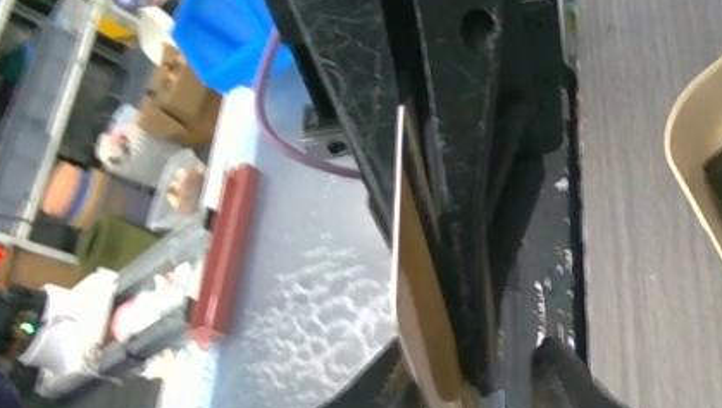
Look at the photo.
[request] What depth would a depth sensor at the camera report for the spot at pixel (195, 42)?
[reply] 95.5cm
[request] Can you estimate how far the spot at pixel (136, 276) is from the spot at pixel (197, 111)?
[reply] 256.6cm
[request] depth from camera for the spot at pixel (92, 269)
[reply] 339.2cm
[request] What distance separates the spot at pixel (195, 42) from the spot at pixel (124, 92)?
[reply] 354.1cm
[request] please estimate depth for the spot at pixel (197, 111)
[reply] 351.3cm
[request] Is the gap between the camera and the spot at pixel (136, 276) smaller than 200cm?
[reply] yes
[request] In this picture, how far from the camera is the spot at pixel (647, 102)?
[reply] 45.5cm
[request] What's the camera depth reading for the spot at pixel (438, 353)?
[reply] 14.7cm
